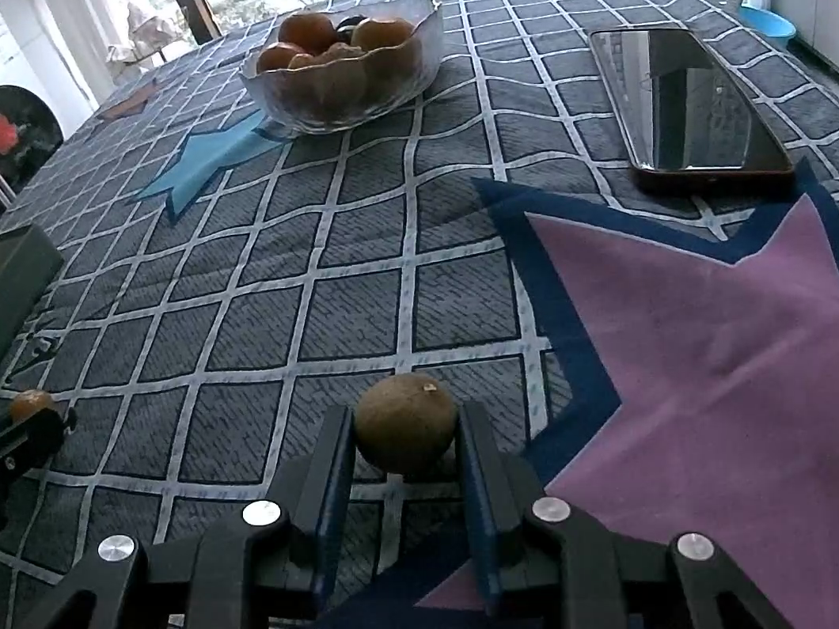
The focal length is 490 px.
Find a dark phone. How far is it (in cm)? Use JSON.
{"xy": [692, 130], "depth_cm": 17.4}
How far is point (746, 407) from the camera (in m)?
0.104
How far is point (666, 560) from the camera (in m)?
0.061
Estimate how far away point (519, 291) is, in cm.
15.4
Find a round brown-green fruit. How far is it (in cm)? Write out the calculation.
Pixel: (407, 416)
Edges: (354, 424), (455, 424)
Size in the image = 455 - 354 = 101 px
True size ≈ 2.3 cm
Distance = focal length × true size / size in the image = 490 × 2.3 / 101 = 11.2 cm
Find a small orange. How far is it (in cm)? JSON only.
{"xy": [310, 31], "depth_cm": 26.9}
